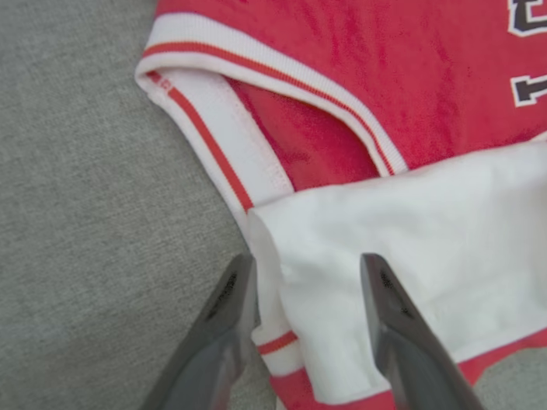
What's the distance to the surface at (444, 258) from the camera position, in cm?

Approximately 13.6 centimeters

Say the depth of the surface at (420, 213). (in cm)

Approximately 13.3 centimeters

The surface at (284, 267) vs the surface at (460, 123): is the first one farther from the camera? Yes or no?

No

How far from the camera would you say the surface at (285, 78) is, in cm?

Approximately 13.5 centimeters

